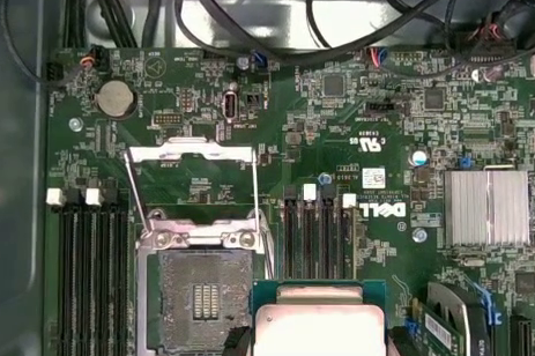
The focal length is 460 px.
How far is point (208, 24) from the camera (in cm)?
27.7
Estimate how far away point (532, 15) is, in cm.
27.6
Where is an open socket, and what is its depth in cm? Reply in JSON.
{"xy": [200, 301], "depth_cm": 25.5}
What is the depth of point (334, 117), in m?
0.264
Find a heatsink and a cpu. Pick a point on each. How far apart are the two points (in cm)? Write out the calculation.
Heatsink: pixel (488, 207), depth ≈ 25.6 cm
Cpu: pixel (317, 350), depth ≈ 14.7 cm
Gap in the image plane ≈ 10.7 cm
Depth gap = 25.6 − 14.7 = 10.9 cm
Distance = √(gap in the image plane² + depth gap²) = √(10.7² + 10.9²) = 15.3 cm
